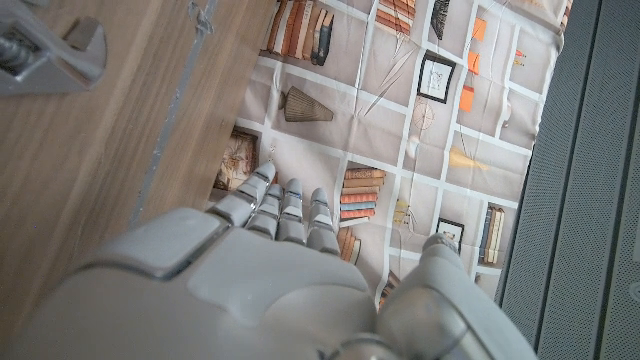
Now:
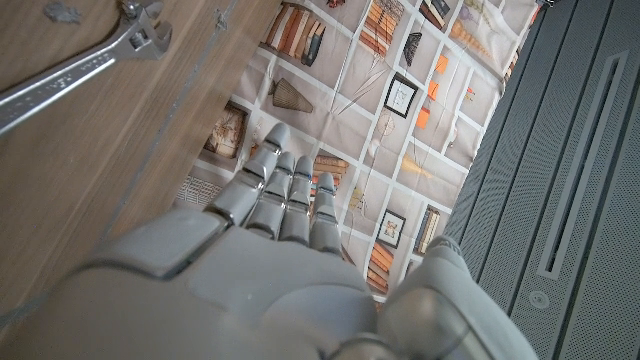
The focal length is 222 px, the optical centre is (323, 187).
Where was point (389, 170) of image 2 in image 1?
[435, 170]
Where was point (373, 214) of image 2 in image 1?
[424, 227]
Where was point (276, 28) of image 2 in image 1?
[276, 29]
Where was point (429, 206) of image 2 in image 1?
[490, 204]
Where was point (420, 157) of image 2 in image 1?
[470, 147]
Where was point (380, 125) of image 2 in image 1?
[416, 118]
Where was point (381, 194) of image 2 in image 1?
[430, 201]
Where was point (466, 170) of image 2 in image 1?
[528, 151]
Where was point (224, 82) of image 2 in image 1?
[224, 105]
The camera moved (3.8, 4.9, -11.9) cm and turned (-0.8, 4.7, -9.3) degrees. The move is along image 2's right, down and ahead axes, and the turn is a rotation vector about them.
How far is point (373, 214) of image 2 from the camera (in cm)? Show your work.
In image 1: (424, 227)
Lens distortion: small
Corrected for the turn = (424, 227) rotated by (0.8, -4.7, 9.3) degrees = (395, 236)
Shift in x = 395 − 373 = 22 px
Pixels from centre = 395 − 323 = 72 px
Depth = (focal length × move right − pixels from centre × move ahead) ÷ shift = (222 × 3.8 − 72 × (-11.9)) ÷ 22 = (843.6 − (-856.8)) ÷ 22 = 1700.4 ÷ 22 = 77.3 cm
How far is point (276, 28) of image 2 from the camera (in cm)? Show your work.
In image 1: (276, 29)
Lens distortion: small, but non-square pixels can throw off triangulation
Depth by eye ≈ 62.2 cm
